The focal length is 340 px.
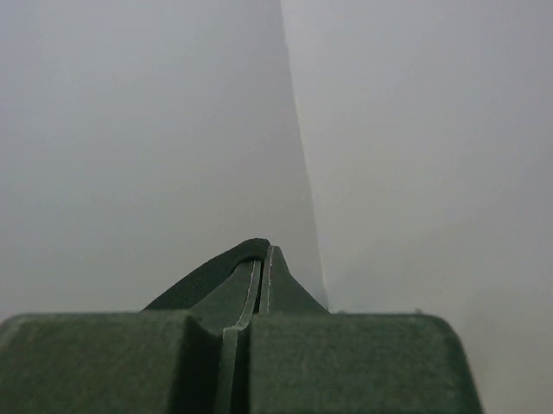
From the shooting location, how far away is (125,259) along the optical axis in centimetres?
47.9

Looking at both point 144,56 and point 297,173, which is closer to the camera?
point 144,56

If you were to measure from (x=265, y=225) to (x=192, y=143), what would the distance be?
0.648ft

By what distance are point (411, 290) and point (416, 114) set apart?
0.256 meters

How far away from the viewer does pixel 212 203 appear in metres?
0.511

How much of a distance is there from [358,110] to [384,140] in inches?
1.94

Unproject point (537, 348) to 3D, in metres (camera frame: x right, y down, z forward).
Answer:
(0.264, 0.143, 0.343)

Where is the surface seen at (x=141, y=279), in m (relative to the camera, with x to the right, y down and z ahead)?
(-0.206, 0.105, 0.506)

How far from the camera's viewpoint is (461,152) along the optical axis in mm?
325

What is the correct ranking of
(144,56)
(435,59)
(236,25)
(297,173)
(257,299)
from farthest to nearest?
(297,173), (236,25), (144,56), (435,59), (257,299)

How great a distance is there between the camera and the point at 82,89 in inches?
14.37

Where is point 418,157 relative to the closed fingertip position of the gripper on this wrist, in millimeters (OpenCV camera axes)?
(159, -76, 221)

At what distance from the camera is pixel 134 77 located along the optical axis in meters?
0.385

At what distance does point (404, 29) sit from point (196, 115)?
0.262m

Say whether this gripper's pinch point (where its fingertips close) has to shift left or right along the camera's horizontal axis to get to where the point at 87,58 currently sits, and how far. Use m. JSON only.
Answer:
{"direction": "left", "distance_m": 0.196}

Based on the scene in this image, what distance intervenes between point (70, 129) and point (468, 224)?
445 mm

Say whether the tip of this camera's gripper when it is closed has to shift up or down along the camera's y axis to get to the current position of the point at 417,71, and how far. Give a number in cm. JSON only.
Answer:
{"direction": "up", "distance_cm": 15.3}

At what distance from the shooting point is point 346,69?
1.308 ft

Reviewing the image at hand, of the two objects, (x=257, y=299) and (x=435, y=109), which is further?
(x=435, y=109)

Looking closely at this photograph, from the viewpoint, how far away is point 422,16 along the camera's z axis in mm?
298

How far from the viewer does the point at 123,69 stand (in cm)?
37.6

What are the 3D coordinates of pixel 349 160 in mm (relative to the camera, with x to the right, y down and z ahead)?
(98, -66, 469)

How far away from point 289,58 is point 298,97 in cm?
5.6

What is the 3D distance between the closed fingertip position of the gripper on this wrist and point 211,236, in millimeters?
401

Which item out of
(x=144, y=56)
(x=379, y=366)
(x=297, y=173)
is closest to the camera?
(x=379, y=366)

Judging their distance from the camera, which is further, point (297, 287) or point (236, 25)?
point (236, 25)

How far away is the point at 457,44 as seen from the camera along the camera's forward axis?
0.933 feet
